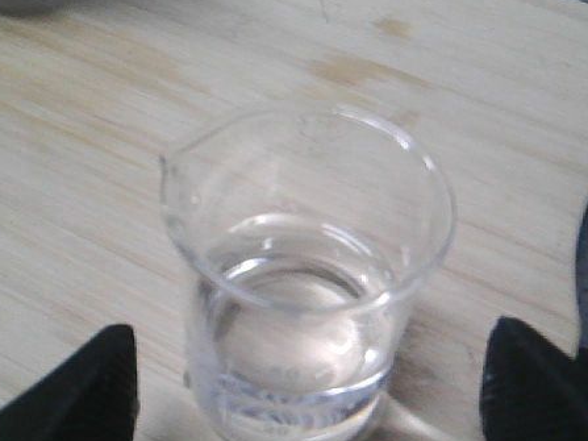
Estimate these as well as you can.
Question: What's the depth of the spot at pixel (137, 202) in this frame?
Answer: The distance between the lens and the spot at pixel (137, 202) is 7.2 in.

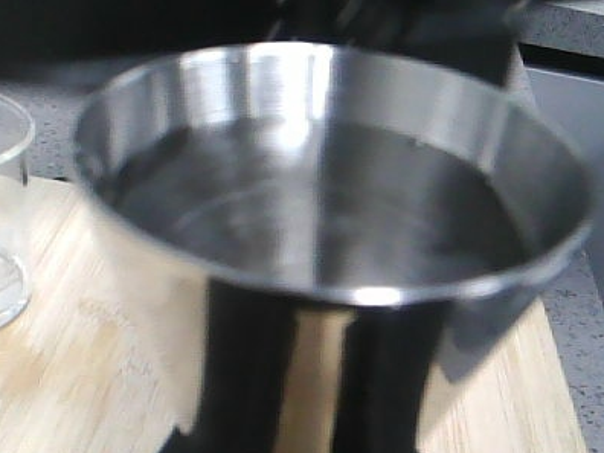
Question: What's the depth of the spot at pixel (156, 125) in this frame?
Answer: The distance between the lens and the spot at pixel (156, 125) is 3.3 in.

